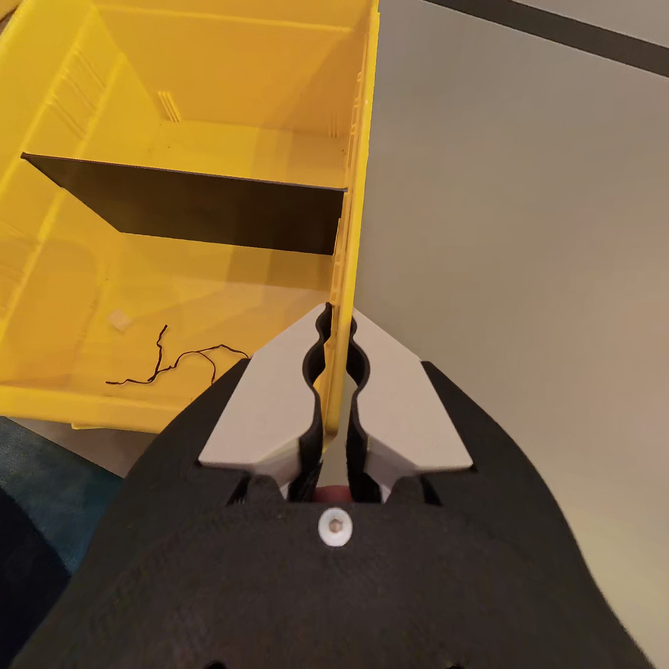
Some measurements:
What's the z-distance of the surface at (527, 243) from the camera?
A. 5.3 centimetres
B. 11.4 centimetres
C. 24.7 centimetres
C
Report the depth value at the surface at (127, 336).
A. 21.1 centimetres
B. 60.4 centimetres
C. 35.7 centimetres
A
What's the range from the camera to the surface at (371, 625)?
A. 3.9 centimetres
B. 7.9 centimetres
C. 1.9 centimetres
A
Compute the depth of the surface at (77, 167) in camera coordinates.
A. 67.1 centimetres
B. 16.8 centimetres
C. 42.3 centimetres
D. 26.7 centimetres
B
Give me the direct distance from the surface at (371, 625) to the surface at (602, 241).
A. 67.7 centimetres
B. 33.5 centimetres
B
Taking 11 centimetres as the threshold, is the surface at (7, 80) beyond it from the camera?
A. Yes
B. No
A
